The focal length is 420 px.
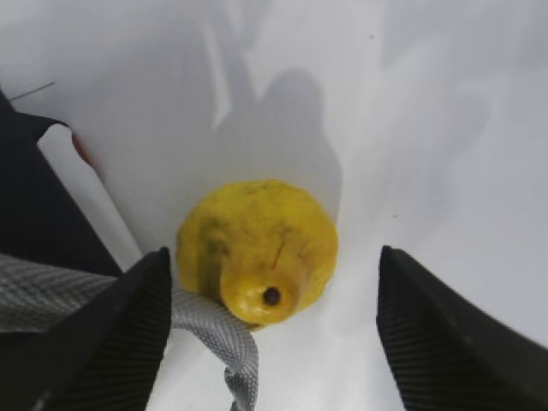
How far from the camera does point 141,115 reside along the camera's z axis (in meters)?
0.24

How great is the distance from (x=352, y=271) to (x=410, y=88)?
100 mm

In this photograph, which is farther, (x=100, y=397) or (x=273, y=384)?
(x=273, y=384)

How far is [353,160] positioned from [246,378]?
0.400 feet

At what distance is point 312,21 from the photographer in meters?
0.21

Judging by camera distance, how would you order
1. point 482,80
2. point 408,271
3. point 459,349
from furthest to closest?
point 482,80 > point 408,271 > point 459,349

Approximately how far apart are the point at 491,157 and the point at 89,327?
0.20 meters

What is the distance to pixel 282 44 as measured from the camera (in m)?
0.22

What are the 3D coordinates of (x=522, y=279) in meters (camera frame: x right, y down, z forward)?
(0.124, 0.045, 0.213)

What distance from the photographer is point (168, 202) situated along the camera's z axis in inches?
9.67

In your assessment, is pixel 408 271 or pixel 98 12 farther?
pixel 98 12

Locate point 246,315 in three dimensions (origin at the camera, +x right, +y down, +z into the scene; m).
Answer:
(-0.011, 0.047, 0.157)

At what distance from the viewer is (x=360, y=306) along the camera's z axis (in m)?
0.23

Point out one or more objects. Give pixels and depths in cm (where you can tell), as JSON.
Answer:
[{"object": "handle", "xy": [223, 335], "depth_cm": 14.1}, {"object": "pear", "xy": [258, 248]}]

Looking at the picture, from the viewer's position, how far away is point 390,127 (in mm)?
215

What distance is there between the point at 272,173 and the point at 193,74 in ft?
0.23

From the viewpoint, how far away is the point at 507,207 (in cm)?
20.9

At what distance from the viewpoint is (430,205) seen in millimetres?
217
